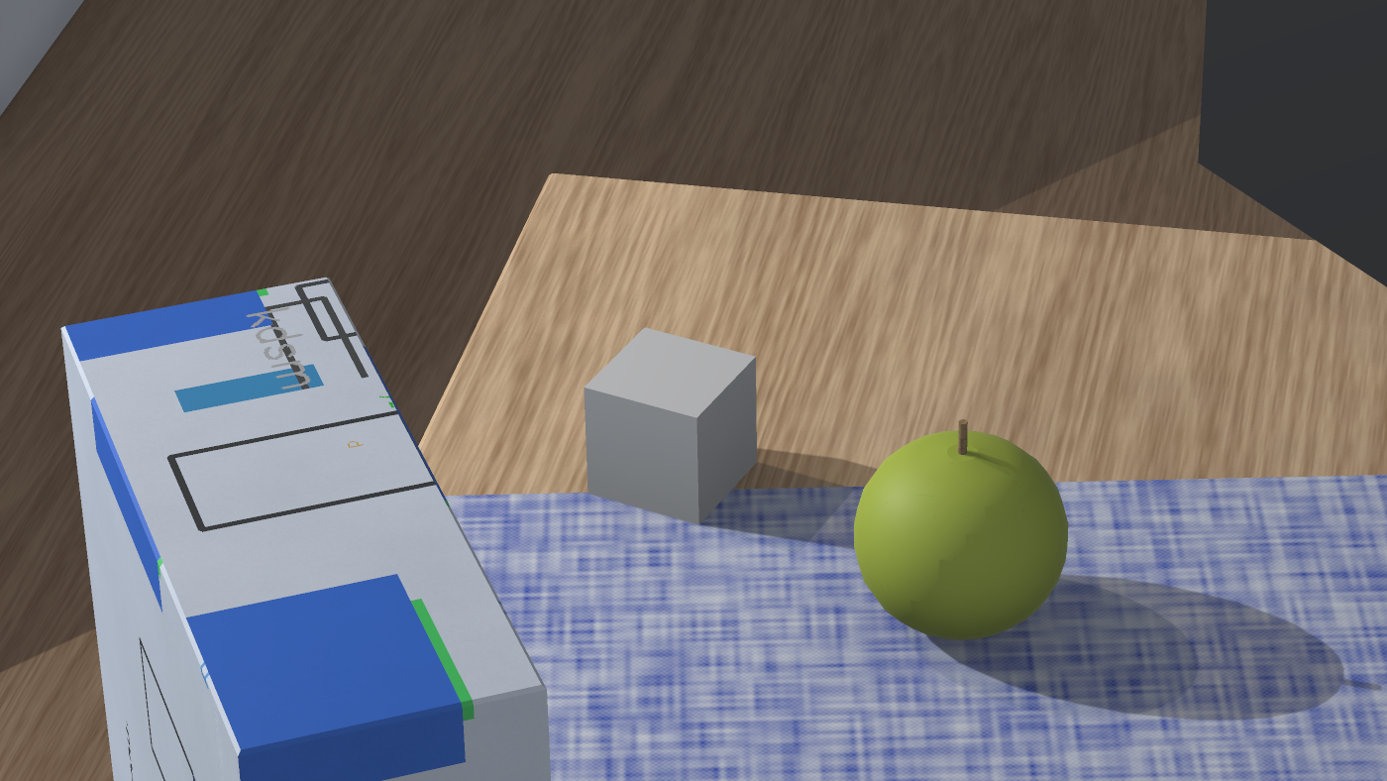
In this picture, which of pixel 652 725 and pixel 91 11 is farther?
pixel 91 11

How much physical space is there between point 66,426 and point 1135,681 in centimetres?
143.6

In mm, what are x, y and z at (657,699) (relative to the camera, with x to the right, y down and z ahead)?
(-10, 86, 1149)

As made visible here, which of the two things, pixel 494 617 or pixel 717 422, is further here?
pixel 717 422

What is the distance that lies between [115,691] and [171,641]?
0.111 m

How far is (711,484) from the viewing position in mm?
1222

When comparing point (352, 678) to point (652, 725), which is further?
point (652, 725)

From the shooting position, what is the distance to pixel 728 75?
9.382 ft

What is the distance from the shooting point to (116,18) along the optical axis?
294.9 cm

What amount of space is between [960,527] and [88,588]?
50.73 inches

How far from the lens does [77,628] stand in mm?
2319

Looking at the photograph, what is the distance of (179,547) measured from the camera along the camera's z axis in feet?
2.749

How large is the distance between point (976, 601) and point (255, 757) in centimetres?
39.4

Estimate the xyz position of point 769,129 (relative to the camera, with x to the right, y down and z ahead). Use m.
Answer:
(0.051, -0.176, 2.794)

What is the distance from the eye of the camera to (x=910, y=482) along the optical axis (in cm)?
114.5

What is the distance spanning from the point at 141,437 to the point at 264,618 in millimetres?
74

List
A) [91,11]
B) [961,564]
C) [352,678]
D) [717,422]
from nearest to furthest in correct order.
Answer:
[352,678] < [961,564] < [717,422] < [91,11]

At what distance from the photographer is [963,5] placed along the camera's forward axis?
115.85 inches

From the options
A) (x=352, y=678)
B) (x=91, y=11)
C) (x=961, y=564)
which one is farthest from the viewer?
(x=91, y=11)

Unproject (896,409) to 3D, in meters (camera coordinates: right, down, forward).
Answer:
(0.062, 0.006, 1.274)

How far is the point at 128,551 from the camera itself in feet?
2.872

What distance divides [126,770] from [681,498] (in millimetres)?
301

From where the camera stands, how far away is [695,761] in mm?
1125
